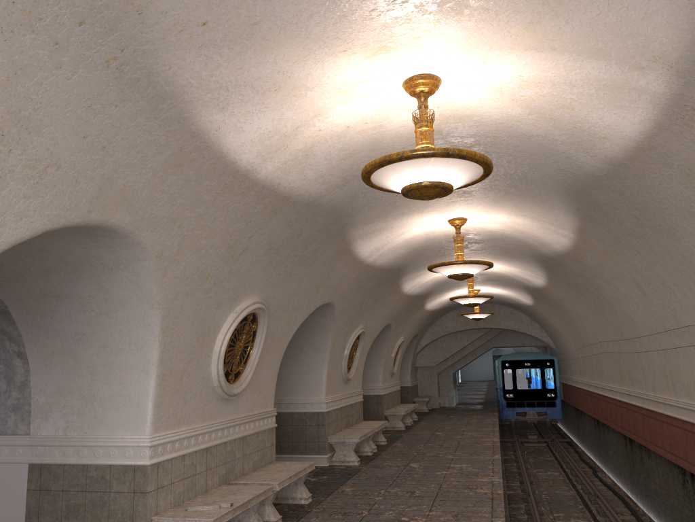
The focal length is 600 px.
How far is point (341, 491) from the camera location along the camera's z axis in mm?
8860

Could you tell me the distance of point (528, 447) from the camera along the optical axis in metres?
20.8

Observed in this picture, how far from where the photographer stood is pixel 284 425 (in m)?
11.4

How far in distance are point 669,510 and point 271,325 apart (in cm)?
703

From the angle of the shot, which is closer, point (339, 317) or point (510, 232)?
point (510, 232)

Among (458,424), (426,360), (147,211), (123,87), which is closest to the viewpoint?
(123,87)

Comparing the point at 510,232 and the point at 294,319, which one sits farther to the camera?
the point at 510,232

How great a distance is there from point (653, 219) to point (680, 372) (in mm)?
3081

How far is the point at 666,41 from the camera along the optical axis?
348 centimetres

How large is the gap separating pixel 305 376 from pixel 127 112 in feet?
27.4

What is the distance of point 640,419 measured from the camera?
10687mm

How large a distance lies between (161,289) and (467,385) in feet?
149

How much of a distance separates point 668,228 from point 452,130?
7.70 ft

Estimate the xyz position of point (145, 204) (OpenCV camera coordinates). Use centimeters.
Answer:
(-151, -42, 449)

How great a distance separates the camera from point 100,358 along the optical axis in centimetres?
570

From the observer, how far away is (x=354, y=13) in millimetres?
3764

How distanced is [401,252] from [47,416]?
6445mm

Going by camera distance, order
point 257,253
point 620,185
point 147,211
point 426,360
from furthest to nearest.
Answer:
point 426,360, point 257,253, point 620,185, point 147,211

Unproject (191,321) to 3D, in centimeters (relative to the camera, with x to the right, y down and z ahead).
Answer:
(-156, 60, 600)

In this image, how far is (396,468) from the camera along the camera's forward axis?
10.6 metres

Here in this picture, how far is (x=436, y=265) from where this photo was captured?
8987mm

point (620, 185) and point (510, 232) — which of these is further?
point (510, 232)

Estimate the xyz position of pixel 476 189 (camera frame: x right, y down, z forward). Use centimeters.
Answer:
(165, -92, 772)
